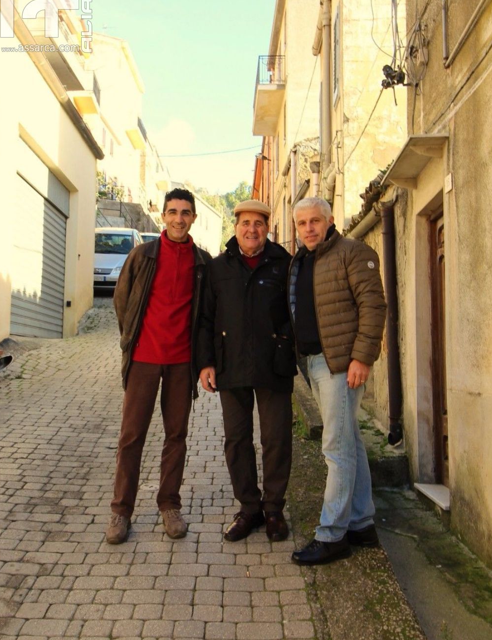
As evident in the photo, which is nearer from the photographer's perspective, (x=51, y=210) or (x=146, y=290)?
(x=146, y=290)

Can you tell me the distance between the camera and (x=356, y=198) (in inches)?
401

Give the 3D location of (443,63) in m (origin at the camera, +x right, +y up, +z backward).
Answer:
(1.43, 1.87, -4.31)

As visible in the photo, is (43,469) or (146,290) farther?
(43,469)

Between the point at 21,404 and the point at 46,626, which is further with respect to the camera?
the point at 21,404

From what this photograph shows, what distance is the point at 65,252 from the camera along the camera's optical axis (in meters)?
14.0

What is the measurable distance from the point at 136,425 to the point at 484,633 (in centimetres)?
225

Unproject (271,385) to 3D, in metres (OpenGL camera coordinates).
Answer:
(0.15, -0.40, -3.64)

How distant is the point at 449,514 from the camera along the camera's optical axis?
4.08 meters

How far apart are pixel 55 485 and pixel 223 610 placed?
2.28 metres

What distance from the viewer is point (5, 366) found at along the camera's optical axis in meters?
9.14

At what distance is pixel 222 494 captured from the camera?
4598 mm

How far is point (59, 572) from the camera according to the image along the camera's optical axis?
10.9 feet

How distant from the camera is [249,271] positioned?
3.73 m

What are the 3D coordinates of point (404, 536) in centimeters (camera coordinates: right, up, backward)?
(109, -148, -406)

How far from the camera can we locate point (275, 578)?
3.26 meters

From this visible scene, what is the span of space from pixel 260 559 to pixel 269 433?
2.42 ft

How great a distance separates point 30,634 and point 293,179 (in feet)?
49.7

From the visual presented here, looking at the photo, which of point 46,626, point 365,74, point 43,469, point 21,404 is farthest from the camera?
point 365,74

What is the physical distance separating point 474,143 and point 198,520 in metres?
3.04

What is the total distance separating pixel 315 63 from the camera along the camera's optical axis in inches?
720

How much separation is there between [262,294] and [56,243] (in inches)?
419

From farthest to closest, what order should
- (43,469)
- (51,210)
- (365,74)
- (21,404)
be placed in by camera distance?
(51,210), (365,74), (21,404), (43,469)
